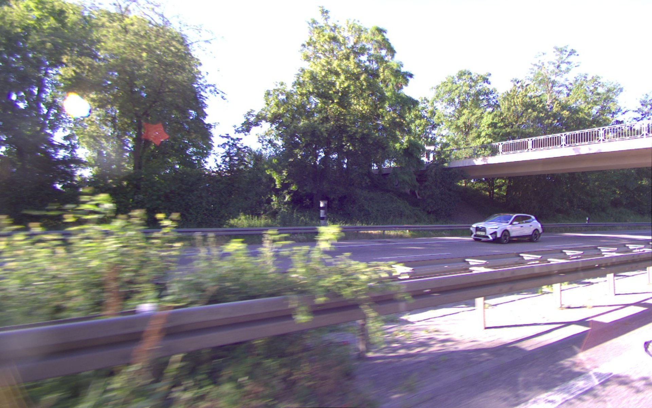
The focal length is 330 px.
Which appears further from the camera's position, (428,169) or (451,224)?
(428,169)

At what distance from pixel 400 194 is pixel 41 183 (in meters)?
24.4

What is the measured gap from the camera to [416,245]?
1610cm

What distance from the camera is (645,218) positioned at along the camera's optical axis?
41637mm

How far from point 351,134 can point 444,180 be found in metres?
13.3

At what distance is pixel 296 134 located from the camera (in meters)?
21.5

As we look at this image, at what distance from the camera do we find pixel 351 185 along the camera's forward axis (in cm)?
2495

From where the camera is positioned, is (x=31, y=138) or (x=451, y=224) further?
(x=451, y=224)

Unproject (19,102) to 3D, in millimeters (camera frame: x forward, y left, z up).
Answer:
(13783, 12724, 4098)

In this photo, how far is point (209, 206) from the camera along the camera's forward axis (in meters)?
18.3

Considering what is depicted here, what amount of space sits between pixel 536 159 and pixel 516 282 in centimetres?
2577

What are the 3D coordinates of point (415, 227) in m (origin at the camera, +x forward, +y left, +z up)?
(22.53, -5.87, -1.40)

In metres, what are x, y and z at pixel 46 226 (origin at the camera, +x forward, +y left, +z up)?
(14.52, 12.25, -0.84)

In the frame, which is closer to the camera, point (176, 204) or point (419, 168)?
point (176, 204)

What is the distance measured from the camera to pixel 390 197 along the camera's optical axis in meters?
27.4

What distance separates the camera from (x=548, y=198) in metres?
36.2

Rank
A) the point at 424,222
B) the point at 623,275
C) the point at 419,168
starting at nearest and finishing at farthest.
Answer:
the point at 623,275 < the point at 424,222 < the point at 419,168

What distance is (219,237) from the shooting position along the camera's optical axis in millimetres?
15979

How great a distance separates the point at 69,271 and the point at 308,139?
13.4m

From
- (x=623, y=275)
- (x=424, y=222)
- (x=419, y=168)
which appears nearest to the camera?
(x=623, y=275)

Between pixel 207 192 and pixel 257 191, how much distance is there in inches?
230

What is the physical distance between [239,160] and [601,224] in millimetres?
37921

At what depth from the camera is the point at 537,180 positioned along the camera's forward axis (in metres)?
34.6
